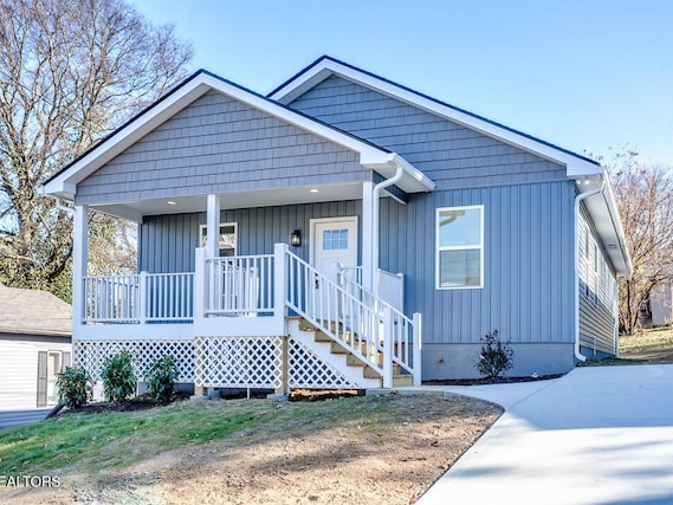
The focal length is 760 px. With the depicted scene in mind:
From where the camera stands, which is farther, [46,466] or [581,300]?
[581,300]

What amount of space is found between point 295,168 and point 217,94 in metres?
1.83

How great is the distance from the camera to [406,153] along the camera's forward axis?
41.3 ft

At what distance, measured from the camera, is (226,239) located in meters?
13.8

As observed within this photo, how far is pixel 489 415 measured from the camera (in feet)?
24.4

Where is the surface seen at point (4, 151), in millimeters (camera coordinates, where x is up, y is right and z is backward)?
(3351, -11077, -25187)

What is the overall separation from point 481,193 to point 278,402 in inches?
188

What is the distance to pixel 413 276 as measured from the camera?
1226 cm

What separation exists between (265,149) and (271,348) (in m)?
2.97

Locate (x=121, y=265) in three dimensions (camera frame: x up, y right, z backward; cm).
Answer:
(-48, -797, -2801)

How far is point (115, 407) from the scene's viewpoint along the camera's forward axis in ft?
34.1

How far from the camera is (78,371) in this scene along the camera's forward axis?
1102 centimetres

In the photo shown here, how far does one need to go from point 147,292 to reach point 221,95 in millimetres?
3306

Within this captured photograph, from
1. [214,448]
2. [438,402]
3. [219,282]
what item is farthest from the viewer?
[219,282]

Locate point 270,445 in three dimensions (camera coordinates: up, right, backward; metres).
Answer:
(-1.71, -0.59, -6.74)

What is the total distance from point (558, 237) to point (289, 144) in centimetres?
428

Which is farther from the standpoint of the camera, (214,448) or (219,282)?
(219,282)

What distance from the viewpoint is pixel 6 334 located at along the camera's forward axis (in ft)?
57.0

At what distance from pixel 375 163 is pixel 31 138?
1900 cm

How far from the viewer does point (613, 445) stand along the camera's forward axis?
6.10m

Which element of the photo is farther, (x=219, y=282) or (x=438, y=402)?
(x=219, y=282)

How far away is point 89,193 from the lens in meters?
12.3

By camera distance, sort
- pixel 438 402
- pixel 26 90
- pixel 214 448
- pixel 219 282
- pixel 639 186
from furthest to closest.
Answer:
pixel 639 186 > pixel 26 90 > pixel 219 282 > pixel 438 402 > pixel 214 448
